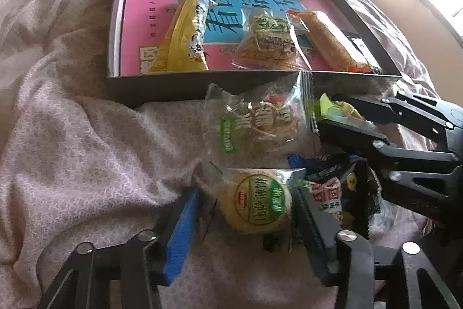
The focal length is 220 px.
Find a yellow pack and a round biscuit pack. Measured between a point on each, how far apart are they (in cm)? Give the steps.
Yellow pack: at (185, 39), depth ≈ 13.1 cm
Round biscuit pack: at (256, 200), depth ≈ 10.1 cm
Gap in the image plane ≈ 10.2 cm
Depth gap = 13.1 - 10.1 = 3.0 cm
Straight-line distance = √(gap in the image plane² + depth gap²) = √(10.2² + 3.0²) = 10.6 cm
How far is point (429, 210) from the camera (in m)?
0.095
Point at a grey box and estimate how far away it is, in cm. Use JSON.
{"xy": [167, 88], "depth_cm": 11.7}
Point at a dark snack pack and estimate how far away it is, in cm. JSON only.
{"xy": [337, 195], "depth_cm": 11.8}
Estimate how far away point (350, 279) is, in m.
0.053
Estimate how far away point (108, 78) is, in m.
0.094
